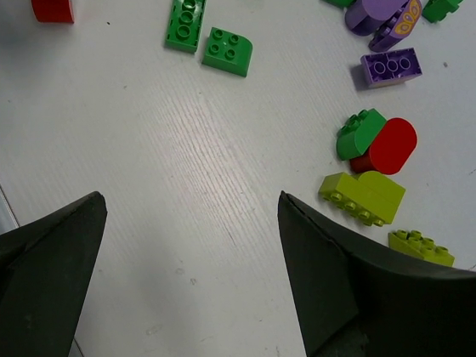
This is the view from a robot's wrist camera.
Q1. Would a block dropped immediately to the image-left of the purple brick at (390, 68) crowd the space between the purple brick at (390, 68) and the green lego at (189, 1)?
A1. yes

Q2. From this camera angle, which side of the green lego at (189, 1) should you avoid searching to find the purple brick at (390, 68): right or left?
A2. left

